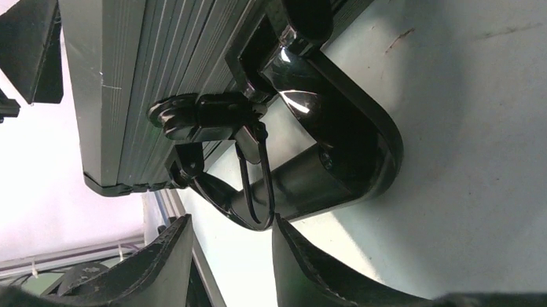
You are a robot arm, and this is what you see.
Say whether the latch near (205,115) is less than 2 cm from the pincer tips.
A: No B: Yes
A
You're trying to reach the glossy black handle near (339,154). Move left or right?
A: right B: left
A
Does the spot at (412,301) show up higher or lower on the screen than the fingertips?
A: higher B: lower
B
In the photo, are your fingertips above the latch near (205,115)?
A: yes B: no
B
